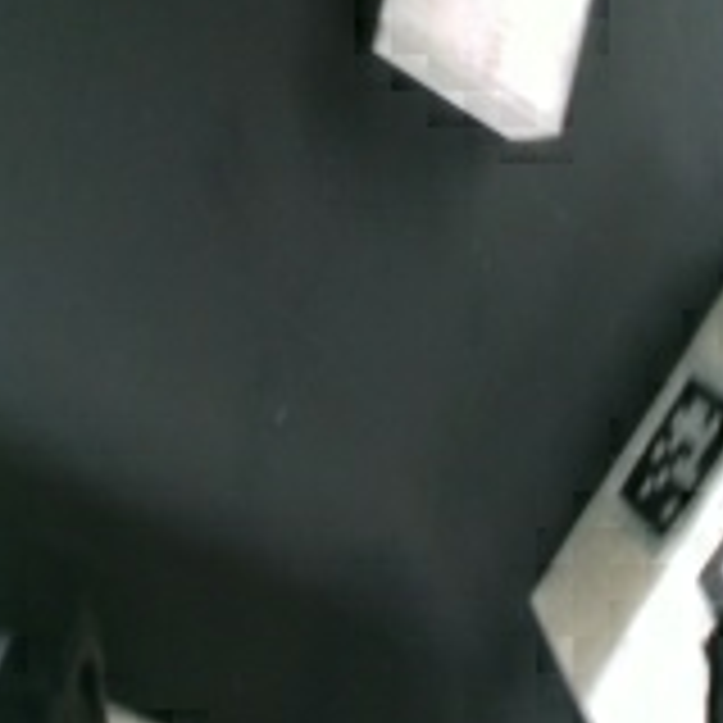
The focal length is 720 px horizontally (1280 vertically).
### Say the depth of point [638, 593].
Approximately 12.3 centimetres.

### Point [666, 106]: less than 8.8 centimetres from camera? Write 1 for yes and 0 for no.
0

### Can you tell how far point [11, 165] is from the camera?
Approximately 14.1 centimetres.

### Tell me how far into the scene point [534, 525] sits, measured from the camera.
Approximately 15.1 centimetres.

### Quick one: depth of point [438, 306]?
Approximately 14.6 centimetres.

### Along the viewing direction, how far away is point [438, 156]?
Approximately 14.4 centimetres.

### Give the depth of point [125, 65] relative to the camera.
Approximately 14.0 centimetres.

